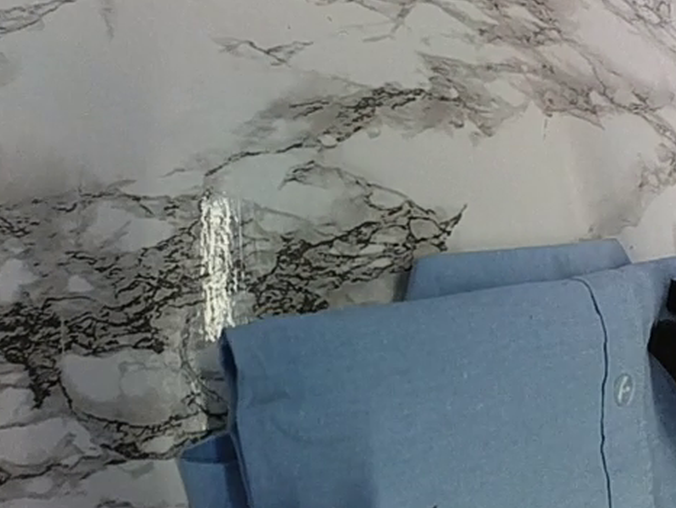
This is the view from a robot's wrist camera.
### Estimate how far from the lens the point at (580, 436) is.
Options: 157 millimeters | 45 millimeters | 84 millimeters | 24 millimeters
157 millimeters

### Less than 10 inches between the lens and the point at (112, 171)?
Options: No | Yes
Yes

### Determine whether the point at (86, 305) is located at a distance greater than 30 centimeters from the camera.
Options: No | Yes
No

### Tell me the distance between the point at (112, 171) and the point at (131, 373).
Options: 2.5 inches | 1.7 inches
2.5 inches

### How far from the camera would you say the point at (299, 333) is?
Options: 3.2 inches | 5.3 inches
5.3 inches

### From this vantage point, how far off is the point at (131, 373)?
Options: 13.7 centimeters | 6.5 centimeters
13.7 centimeters

